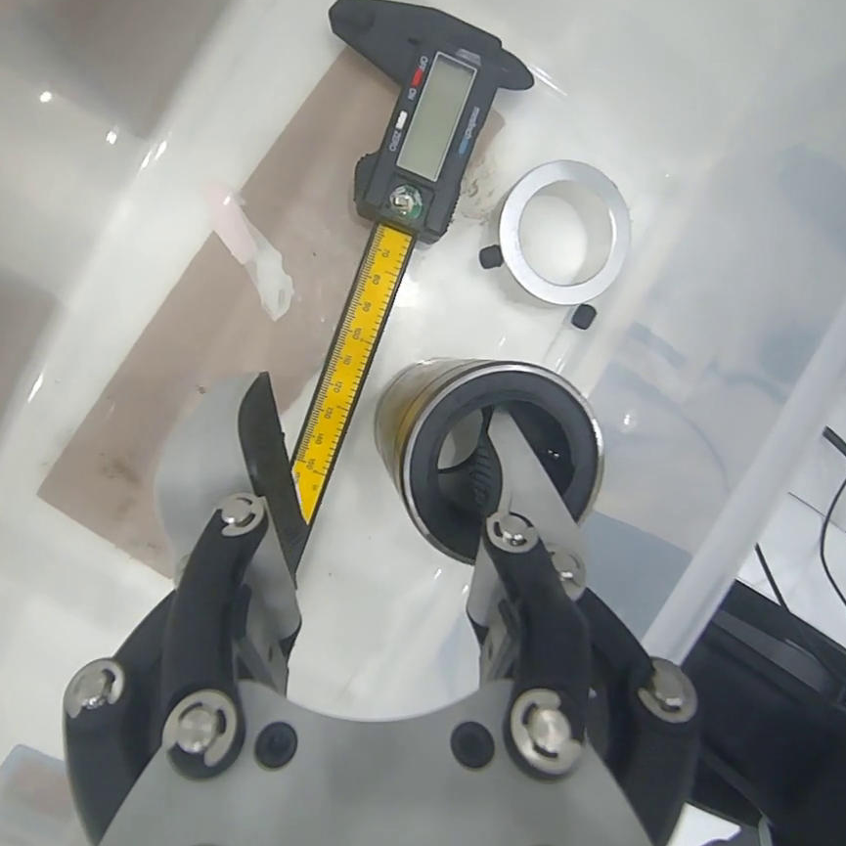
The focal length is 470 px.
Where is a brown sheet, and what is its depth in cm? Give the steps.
Position in the image: (199, 308)
Edges: (186, 269), (319, 361)
Apparent size = sqrt((319 - 186)^2 + (361 - 269)^2) = 162 px
True size: about 5.8 cm
Distance from the camera = focal length * true size / apparent size = 470 * 5.8 / 162 = 16.8 cm
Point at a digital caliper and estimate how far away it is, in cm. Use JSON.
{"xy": [431, 119], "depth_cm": 15.2}
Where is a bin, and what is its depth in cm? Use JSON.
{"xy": [833, 268], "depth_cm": 10.1}
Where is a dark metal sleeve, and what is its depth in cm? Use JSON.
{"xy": [567, 453], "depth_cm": 11.6}
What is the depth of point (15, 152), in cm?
11.2
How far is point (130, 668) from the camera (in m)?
0.072
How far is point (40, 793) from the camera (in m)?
0.119
